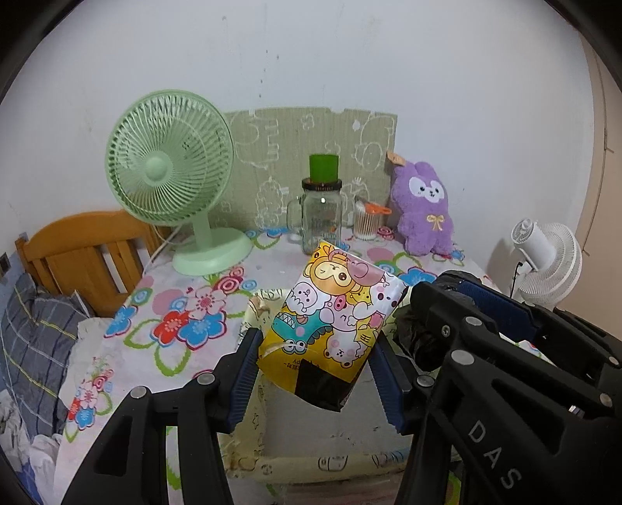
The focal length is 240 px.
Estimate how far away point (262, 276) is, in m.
0.40
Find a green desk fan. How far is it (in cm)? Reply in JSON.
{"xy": [170, 163], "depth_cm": 25.4}
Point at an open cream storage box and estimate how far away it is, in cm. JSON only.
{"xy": [331, 464], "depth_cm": 9.5}
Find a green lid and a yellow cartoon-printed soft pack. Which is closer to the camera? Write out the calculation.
Green lid: pixel (324, 169), depth ≈ 37.7 cm
Yellow cartoon-printed soft pack: pixel (334, 306), depth ≈ 10.8 cm
Depths: 10.8 < 37.7
Answer: yellow cartoon-printed soft pack
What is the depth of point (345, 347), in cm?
10.4
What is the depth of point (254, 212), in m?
0.54
